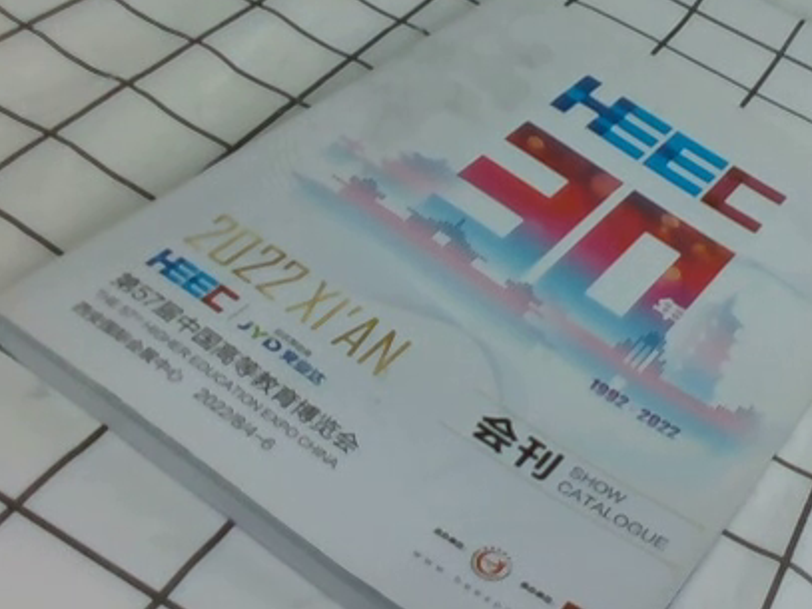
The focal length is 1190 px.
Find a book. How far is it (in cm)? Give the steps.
Location: (479, 338)
Opposite edges: (271, 130), (748, 492)
Span in the image = √((748 - 271)² + (492 - 130)²) = 599 px
Actual span ≈ 21.6 cm
Distance from the camera = focal length × actual span / span in the image = 1190 × 21.6 / 599 = 42.9 cm
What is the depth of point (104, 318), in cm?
36.6
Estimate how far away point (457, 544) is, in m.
0.341
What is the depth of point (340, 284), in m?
0.399
